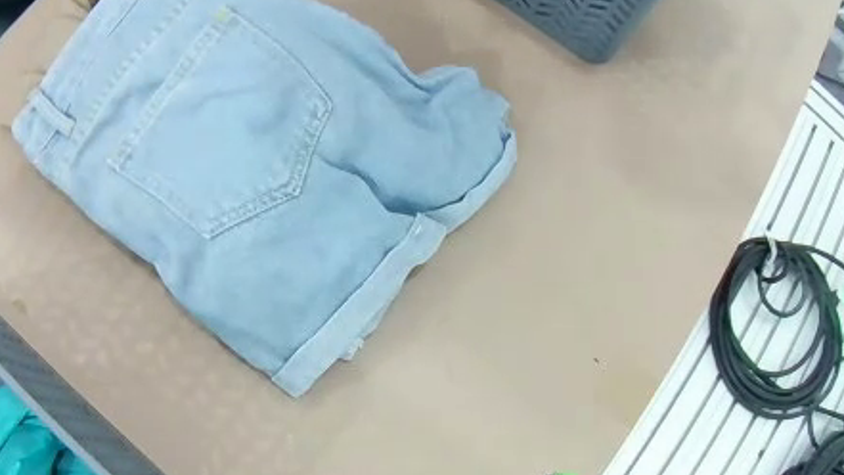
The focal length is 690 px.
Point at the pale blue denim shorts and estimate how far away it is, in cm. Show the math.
Location: (240, 129)
Edges: (152, 263), (360, 23)
Span in pixels = sqrt((360 - 152)^2 + (263 - 23)^2) = 318 px
Physical span: about 20.8 cm
Depth = focal length * physical span / span in pixels = 690 * 20.8 / 318 = 45.1 cm
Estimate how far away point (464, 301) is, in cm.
47.7
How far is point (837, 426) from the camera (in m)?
0.592
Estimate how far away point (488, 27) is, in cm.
52.2
